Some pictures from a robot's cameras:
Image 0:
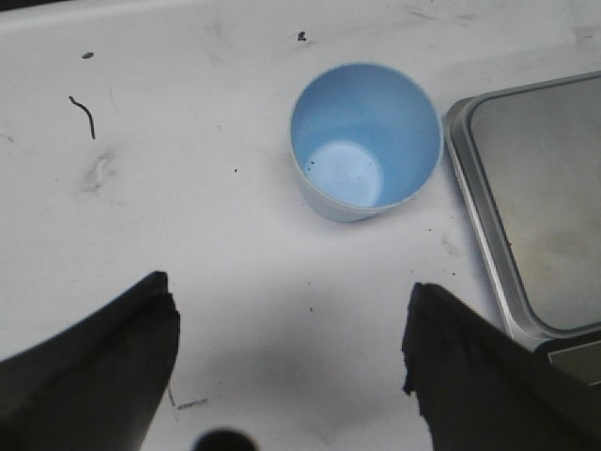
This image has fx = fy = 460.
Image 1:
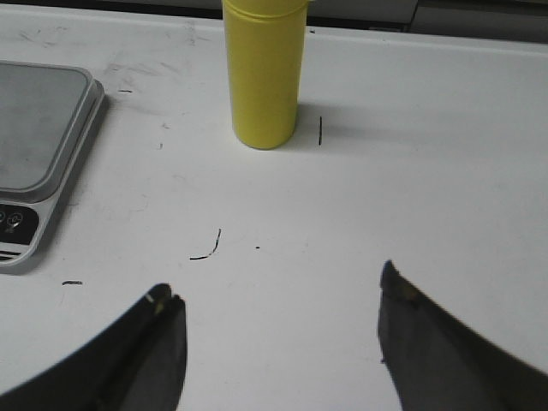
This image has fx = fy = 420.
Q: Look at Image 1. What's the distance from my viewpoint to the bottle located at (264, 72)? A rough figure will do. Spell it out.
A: thirteen inches
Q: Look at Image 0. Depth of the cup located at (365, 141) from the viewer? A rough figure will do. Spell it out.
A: twelve inches
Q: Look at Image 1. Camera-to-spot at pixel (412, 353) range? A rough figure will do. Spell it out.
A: four inches
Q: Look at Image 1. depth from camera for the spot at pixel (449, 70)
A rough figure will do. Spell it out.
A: nineteen inches
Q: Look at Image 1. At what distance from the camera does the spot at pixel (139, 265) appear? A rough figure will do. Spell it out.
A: fourteen inches
